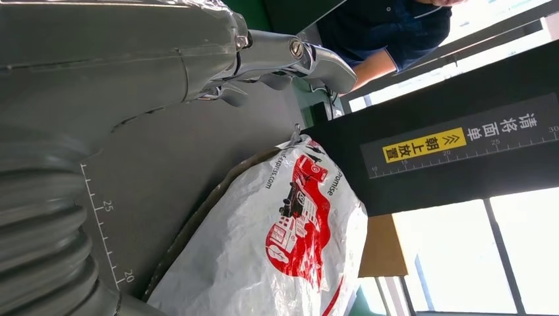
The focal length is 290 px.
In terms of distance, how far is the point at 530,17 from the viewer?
7.020 ft

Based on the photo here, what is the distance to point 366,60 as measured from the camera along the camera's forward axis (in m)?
1.085

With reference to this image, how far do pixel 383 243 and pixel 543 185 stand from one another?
0.235 meters

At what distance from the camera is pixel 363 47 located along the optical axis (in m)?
1.046

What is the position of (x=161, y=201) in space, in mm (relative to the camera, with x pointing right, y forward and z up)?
(-92, 222, -32)

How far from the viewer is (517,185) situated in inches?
11.81

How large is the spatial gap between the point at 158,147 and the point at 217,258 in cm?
11.0

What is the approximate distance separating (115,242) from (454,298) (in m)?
3.372

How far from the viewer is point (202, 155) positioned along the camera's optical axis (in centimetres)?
27.6

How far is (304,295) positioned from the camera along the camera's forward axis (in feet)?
0.668

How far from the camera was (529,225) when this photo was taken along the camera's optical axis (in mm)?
2395

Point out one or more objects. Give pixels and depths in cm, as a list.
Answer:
- black scanner column [448,151]: 32.8 cm
- package [283,244]: 21.1 cm

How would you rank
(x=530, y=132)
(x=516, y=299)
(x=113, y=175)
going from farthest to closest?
1. (x=516, y=299)
2. (x=530, y=132)
3. (x=113, y=175)

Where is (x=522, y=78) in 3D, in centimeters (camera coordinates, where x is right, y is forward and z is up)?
(24.7, 28.7, 8.4)

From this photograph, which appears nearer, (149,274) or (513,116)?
(149,274)

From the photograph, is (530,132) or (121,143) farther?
(530,132)

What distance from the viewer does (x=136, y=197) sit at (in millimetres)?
206

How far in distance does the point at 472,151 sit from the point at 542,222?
2.874 metres
